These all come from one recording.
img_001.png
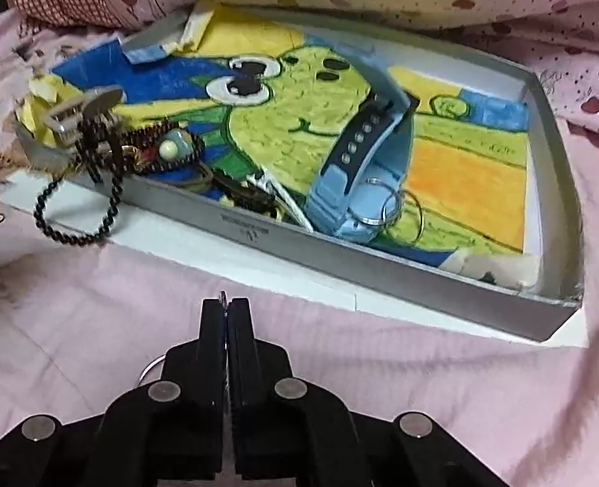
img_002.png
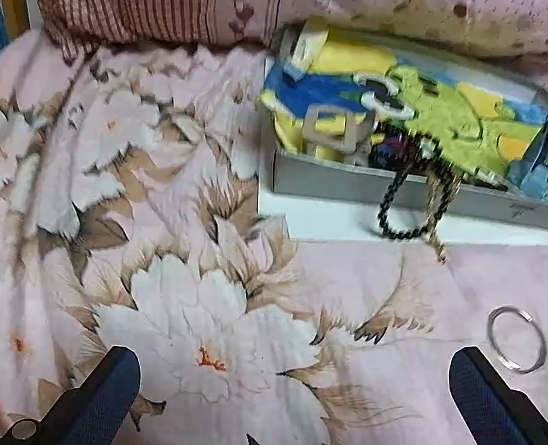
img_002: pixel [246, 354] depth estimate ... 16.6 cm.
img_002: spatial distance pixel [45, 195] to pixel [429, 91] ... 38.0 cm.
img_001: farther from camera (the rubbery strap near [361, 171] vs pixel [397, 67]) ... Pixel [397, 67].
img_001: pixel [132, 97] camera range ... 29.1 cm.
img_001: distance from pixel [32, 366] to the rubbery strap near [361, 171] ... 17.4 cm.
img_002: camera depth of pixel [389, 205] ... 24.3 cm.
